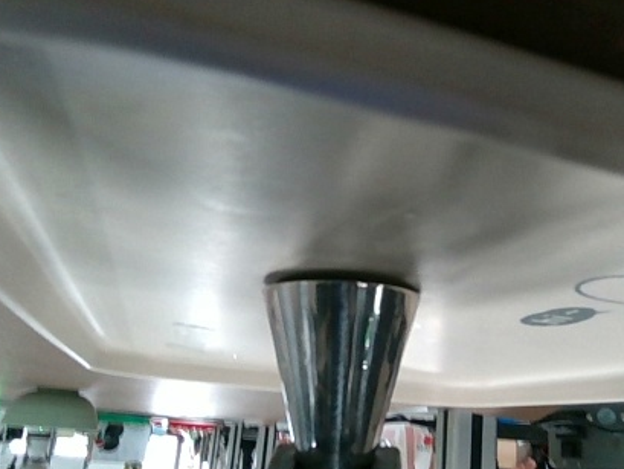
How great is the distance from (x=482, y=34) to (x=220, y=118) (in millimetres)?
32

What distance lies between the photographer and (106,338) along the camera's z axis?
272mm

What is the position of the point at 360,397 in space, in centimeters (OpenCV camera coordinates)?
(1.2, 3.8, 13.6)

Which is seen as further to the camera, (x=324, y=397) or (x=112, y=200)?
(x=324, y=397)

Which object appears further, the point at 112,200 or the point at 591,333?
the point at 591,333

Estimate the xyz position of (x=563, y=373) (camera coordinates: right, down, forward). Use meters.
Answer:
(0.116, 0.064, 0.258)

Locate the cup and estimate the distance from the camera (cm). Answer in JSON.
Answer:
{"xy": [339, 355], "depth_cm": 13.6}

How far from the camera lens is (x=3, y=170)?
0.096 m

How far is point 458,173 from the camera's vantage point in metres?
0.084

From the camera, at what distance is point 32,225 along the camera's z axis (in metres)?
0.122

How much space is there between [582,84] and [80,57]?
0.051 meters

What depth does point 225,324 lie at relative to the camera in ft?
0.712

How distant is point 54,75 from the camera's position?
0.068m

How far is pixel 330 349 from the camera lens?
0.137 m

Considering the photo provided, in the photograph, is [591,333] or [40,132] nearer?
[40,132]

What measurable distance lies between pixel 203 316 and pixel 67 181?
111mm

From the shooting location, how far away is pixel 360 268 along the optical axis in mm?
133
